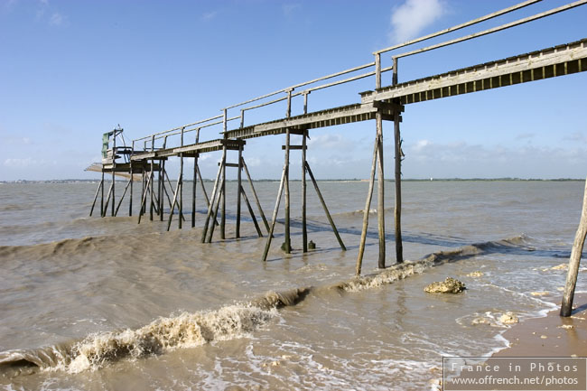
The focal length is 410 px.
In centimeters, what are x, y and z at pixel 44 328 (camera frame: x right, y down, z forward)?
(-414, 221, 678)

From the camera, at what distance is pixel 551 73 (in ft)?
20.5

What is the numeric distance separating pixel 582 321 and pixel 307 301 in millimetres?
4353

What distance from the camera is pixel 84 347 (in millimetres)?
5543

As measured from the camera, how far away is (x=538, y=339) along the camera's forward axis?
5.30 m

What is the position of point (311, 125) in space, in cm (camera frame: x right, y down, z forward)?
(51, -202, 1170)

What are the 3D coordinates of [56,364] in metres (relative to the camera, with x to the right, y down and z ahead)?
(-3.16, 2.25, 5.43)

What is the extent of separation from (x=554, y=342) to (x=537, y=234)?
533 inches

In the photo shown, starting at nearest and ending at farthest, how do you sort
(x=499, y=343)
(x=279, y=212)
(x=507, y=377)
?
1. (x=507, y=377)
2. (x=499, y=343)
3. (x=279, y=212)

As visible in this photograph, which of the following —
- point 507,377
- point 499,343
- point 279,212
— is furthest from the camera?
point 279,212

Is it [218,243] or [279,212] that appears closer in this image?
[218,243]

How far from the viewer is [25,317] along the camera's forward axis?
738cm

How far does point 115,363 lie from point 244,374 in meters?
1.86

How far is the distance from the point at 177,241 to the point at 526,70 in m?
13.8

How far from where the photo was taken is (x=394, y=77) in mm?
8555

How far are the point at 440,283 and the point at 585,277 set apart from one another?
3.43 meters

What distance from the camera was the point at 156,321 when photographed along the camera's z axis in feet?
21.6

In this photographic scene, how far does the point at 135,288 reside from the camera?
30.3ft

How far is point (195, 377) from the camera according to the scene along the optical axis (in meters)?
4.86

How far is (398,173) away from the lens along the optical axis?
356 inches

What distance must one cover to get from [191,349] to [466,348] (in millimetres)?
3698
